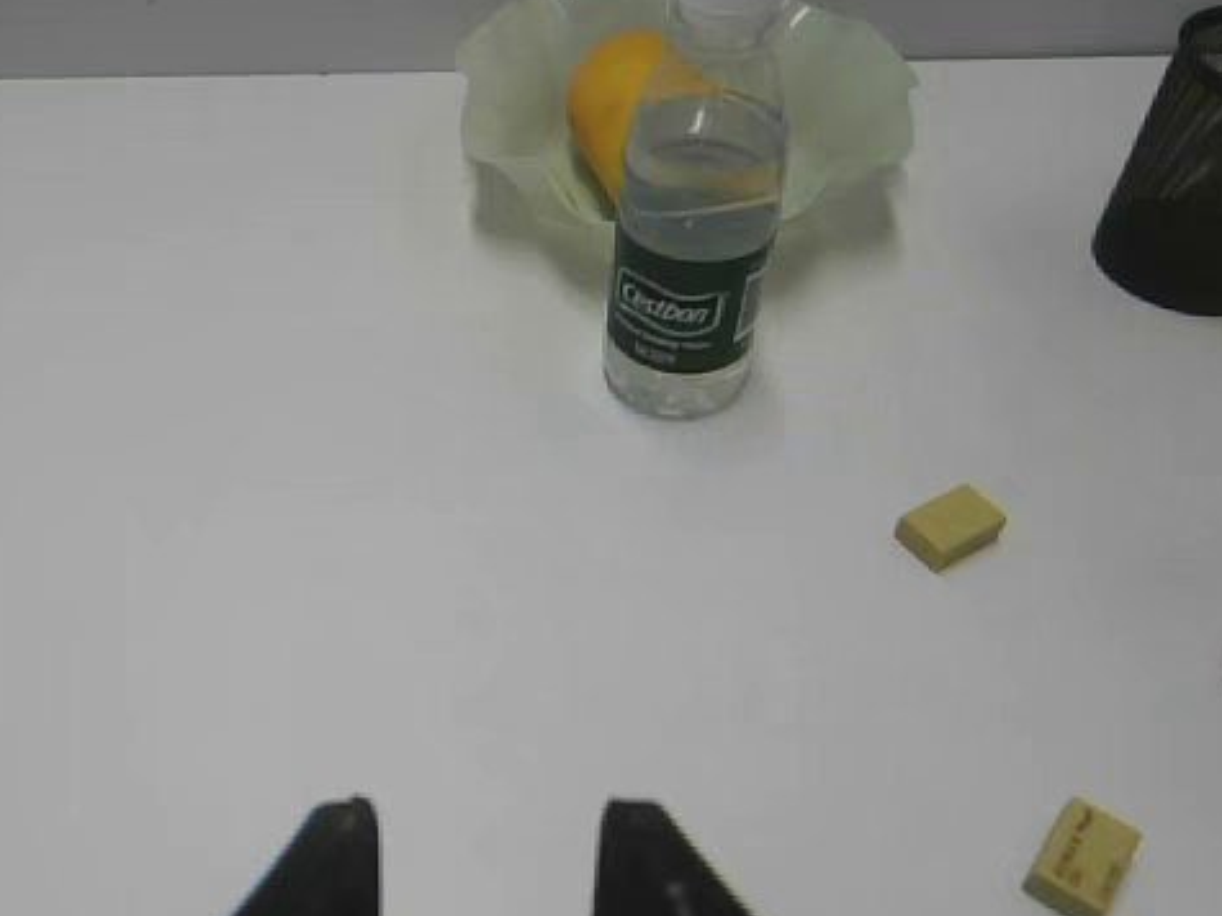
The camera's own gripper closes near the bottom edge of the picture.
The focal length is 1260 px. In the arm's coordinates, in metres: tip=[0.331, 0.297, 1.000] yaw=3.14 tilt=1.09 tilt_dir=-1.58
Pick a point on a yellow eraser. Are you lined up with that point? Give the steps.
Yellow eraser: pixel (1081, 868)
Going straight down, the gripper lands: below the image
Gap right in the image ≈ 0.182 m
Gap up in the image ≈ 0.120 m
Image right, in the arm's axes = (cos(yaw), sin(yaw)) = (cos(3.14), sin(3.14)) = (-1.000, 0.002)
Image up, in the arm's axes = (-sin(yaw), cos(yaw)) = (-0.002, -1.000)
Move = gap right × image right + gap up × image up = 0.182 × (-1.000, 0.002) + 0.120 × (-0.002, -1.000) = (-0.182, -0.120) m
Goal = tip + move = (0.331, 0.297) + (-0.182, -0.120) = (0.149, 0.177) m
Distance to move = √((-0.182)² + (-0.120)²) = 0.218 m
Lined up (within 0.02 m)? 0.218 ≥ 0.02, so no
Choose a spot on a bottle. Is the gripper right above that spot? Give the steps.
Bottle: pixel (708, 129)
Going straight down, the gripper lands: below the image
Gap right in the image ≈ 0.082 m
Gap up in the image ≈ 0.334 m
Image right, in the arm's axes = (cos(yaw), sin(yaw)) = (cos(3.14), sin(3.14)) = (-1.000, 0.002)
Image up, in the arm's axes = (-sin(yaw), cos(yaw)) = (-0.002, -1.000)
Move = gap right × image right + gap up × image up = 0.082 × (-1.000, 0.002) + 0.334 × (-0.002, -1.000) = (-0.083, -0.334) m
Goal = tip + move = (0.331, 0.297) + (-0.083, -0.334) = (0.248, -0.037) m
Distance to move = √((-0.083)² + (-0.334)²) = 0.344 m
Lined up (within 0.02 m)? 0.344 ≥ 0.02, so no
